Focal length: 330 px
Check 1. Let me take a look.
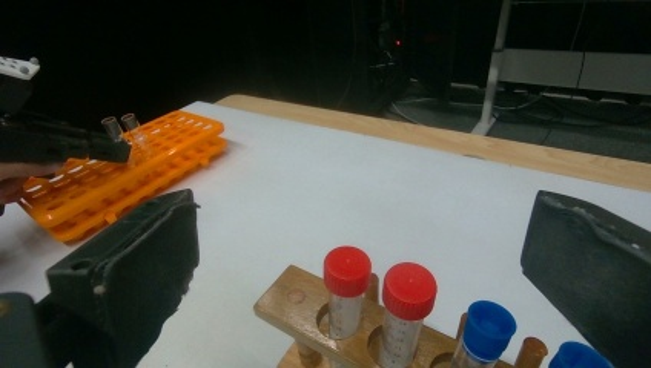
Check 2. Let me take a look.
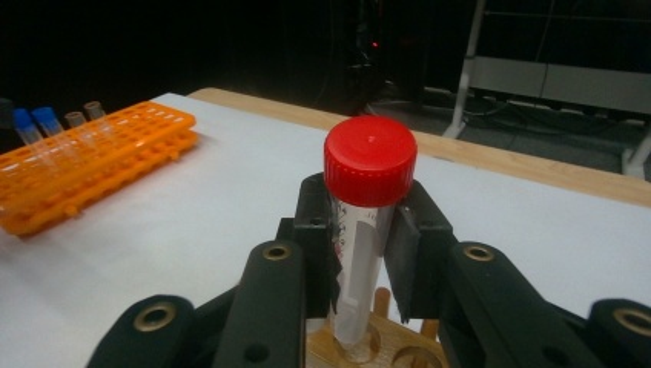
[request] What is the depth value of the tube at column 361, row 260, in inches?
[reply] 3.4 inches.
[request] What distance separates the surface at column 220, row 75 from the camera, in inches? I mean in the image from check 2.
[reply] 65.4 inches.
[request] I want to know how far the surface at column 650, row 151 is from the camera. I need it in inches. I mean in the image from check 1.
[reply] 54.1 inches.
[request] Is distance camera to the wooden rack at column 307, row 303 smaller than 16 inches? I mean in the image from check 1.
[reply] Yep.
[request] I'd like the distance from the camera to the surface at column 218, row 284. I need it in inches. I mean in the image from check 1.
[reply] 12.0 inches.
